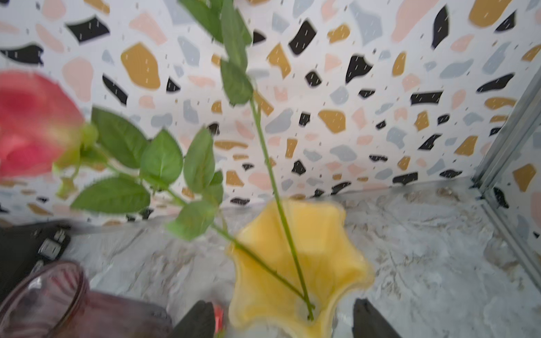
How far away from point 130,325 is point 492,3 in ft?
2.11

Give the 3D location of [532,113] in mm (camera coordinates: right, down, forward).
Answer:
(448, -87, 372)

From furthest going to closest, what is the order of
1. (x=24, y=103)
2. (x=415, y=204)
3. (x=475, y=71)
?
1. (x=415, y=204)
2. (x=475, y=71)
3. (x=24, y=103)

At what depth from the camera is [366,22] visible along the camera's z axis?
12.68 inches

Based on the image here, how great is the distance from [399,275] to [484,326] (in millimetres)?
125

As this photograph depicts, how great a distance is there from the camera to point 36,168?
16.4 centimetres

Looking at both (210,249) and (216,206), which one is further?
(210,249)

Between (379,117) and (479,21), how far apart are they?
17.3 cm

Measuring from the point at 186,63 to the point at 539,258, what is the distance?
70.2 cm

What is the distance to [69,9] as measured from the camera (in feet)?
1.06

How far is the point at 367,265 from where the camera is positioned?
0.21 m

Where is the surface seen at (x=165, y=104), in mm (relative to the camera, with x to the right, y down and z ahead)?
(-178, -102, 412)

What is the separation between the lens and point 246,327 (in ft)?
0.67

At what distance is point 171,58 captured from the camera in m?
0.36

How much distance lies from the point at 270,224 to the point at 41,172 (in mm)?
198

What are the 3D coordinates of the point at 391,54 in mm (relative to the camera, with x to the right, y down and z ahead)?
(183, -161, 347)

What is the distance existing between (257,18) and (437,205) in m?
0.47

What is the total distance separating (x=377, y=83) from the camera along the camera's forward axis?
37.8cm

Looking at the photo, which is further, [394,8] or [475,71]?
[475,71]

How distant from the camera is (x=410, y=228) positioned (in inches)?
17.47

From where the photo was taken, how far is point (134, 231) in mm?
586

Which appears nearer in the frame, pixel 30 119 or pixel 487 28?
pixel 30 119

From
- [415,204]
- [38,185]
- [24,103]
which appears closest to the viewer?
[24,103]
